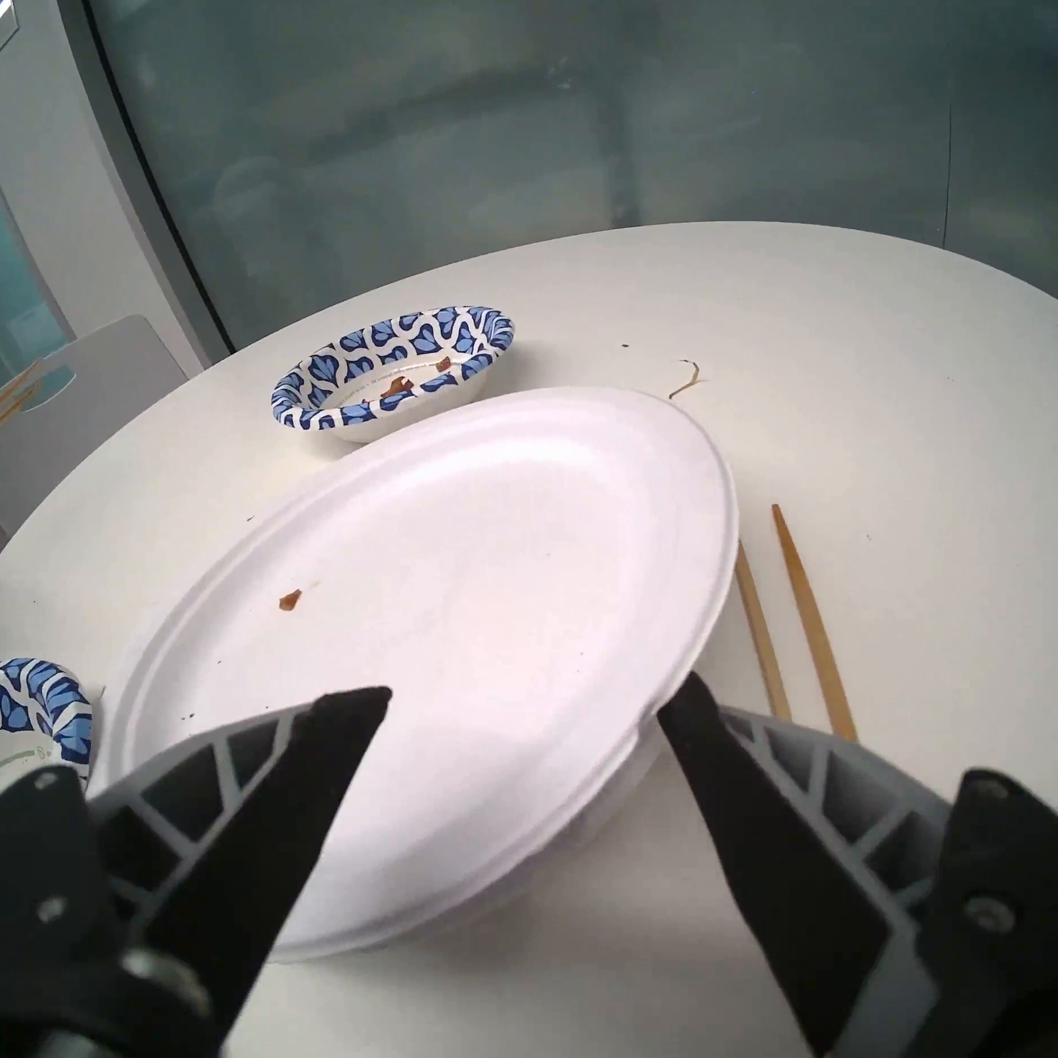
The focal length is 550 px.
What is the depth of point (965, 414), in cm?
26.3
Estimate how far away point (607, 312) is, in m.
0.472
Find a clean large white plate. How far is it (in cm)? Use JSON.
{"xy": [516, 562], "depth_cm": 21.2}
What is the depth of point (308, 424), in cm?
33.9
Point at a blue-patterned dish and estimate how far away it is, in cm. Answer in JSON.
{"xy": [16, 715], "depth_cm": 21.4}
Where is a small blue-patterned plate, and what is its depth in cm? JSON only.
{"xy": [411, 367], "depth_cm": 46.2}
